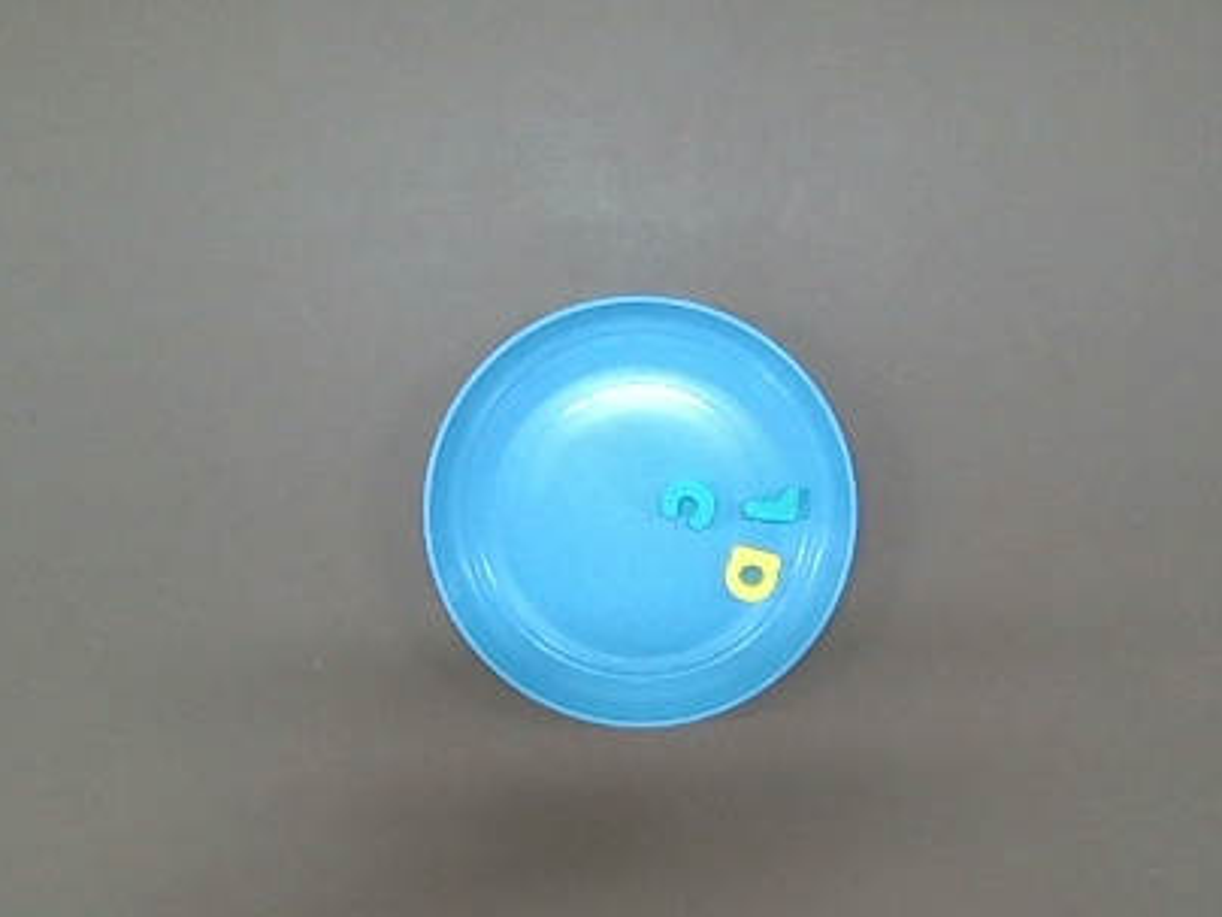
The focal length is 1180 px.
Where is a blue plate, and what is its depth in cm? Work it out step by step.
Position in the image: (636, 473)
Opposite edges: (424, 511), (857, 511)
Size in the image = 857 - 424 = 433 px
Actual size ≈ 19.9 cm
Distance from the camera = focal length * actual size / size in the image = 1180 * 19.9 / 433 = 54.2 cm
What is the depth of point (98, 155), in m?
0.53
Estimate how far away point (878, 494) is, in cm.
56.0
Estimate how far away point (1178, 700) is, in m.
0.58
